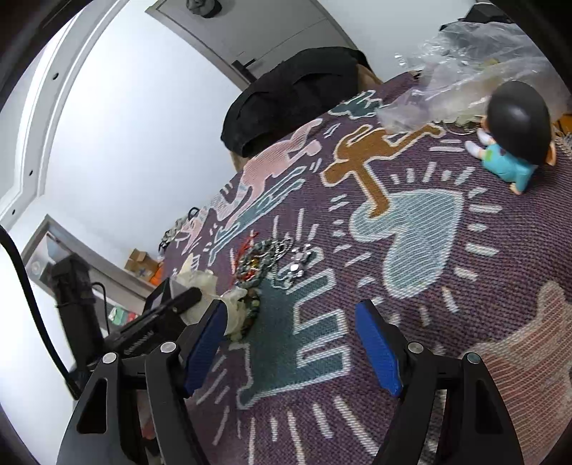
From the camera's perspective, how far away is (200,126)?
1.415m

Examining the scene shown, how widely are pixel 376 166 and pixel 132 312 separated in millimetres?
3837

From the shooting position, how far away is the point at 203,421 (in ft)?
0.605

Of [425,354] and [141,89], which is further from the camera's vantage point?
[141,89]

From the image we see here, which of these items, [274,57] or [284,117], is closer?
[284,117]

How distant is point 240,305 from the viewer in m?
0.230

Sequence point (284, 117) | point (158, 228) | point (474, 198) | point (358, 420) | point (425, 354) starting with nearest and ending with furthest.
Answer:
point (425, 354) → point (358, 420) → point (474, 198) → point (284, 117) → point (158, 228)

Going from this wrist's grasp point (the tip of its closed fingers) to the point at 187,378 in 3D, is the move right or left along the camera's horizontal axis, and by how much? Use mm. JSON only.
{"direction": "left", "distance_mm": 39}

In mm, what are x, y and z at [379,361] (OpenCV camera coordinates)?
(38, 49, 78)

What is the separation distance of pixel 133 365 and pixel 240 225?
0.327m

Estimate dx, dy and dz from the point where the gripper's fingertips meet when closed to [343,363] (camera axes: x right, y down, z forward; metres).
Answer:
(0.038, 0.050, 0.013)

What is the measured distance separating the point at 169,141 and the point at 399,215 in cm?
184.9

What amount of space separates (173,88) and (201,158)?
65.0 cm

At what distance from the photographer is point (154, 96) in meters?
1.154

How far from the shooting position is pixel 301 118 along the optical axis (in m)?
0.536

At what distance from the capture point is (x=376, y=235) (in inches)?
7.35

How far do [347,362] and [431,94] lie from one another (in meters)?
0.242

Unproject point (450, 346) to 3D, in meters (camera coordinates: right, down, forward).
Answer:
(0.100, 0.062, 0.099)

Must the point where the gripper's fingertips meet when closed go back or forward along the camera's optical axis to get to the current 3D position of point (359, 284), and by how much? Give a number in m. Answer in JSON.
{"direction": "forward", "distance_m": 0.044}

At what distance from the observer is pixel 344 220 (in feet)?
0.736

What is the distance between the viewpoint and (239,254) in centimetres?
32.7

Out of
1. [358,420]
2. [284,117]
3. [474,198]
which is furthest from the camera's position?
[284,117]

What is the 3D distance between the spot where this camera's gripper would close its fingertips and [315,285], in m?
0.078

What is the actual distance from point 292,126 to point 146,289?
280.6cm

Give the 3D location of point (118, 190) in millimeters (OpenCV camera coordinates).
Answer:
(-1681, -545, 1631)

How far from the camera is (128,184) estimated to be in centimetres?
161.4

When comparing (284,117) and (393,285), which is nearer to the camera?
(393,285)
